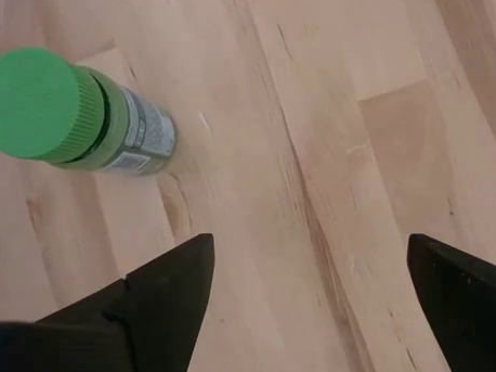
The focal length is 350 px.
Someone facing the camera is told to glance toward the bottle located at column 60, row 117. With 12 o'clock straight ahead, should they glance nearer 9 o'clock or 3 o'clock?
=> 3 o'clock
Which way should I slide the picture under the crop box to centre the green cap located at column 40, row 102, right or left?
=> right
Suppose a robot drags the bottle located at column 60, row 117 a little to the left. Relative to the image, is that away from the centre or toward the centre?
=> away from the centre
